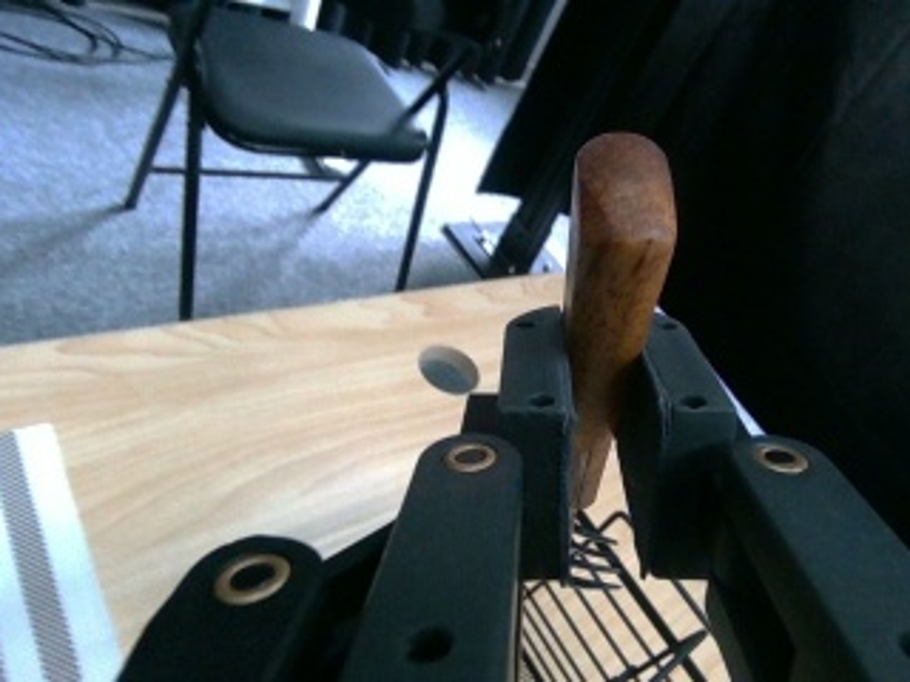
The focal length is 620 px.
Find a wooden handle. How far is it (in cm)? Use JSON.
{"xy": [621, 234], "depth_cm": 7.7}
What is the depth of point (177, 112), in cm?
152.4
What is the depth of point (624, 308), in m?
0.085
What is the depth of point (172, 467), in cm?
33.6
